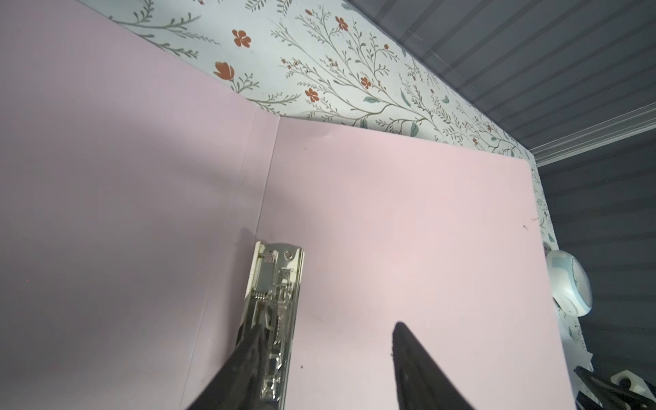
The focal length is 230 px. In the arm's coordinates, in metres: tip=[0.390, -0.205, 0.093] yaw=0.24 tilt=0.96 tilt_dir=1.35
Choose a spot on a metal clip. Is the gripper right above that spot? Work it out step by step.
Metal clip: at (278, 284)
Going straight down, the gripper lands at: (271, 324)
Offset right in the picture ≈ 0.003 m
Offset up in the picture ≈ 0.023 m
Picture right, in the arm's axes = (cos(yaw), sin(yaw)) = (cos(0.24), sin(0.24)) = (0.971, 0.238)
Picture up, in the arm's axes = (-sin(yaw), cos(yaw)) = (-0.238, 0.971)
Move = offset right × picture right + offset up × picture up = 0.003 × (0.971, 0.238) + 0.023 × (-0.238, 0.971) = (-0.003, 0.023) m
New position = tip + move = (0.390, -0.205) + (-0.003, 0.023) = (0.387, -0.182) m
Distance to move = √((-0.003)² + 0.023²) = 0.023 m
Lined up (within 0.02 m)? 0.023 ≥ 0.02, so no
